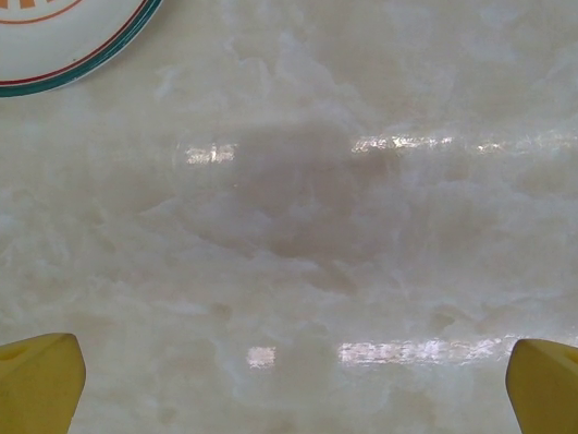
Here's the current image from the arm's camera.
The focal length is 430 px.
**how far to strafe and how far to raise or lower to aim at the round plate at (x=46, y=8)
Use inches. Reply in plain English.**
I'd say 4.8 inches left and 2.6 inches up.

**Advance the TCP 3 inches along its approach direction: would it remain short of the round plate? Yes or no?**
Yes.

